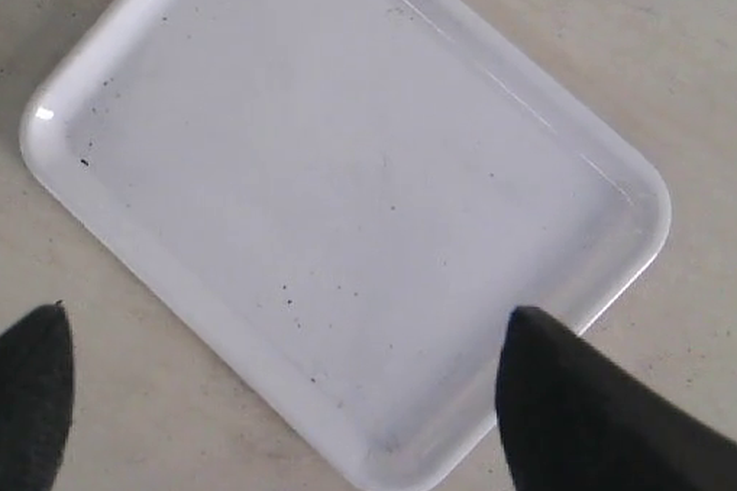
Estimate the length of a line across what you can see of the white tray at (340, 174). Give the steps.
Actual size ~ 19.4 cm
Opposite edges: (190, 326), (483, 21)
Size in the image = sqrt((483 - 190)**2 + (326 - 21)**2) = 423 px
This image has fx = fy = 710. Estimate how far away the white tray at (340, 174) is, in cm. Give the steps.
Distance from the camera = focal length * actual size / size in the image = 710 * 19.4 / 423 = 32.6 cm
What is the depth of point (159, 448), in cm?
34.4
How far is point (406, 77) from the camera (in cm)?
33.0
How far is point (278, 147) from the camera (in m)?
0.34
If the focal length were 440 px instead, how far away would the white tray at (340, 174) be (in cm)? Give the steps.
Distance from the camera = focal length * actual size / size in the image = 440 * 19.4 / 423 = 20.2 cm
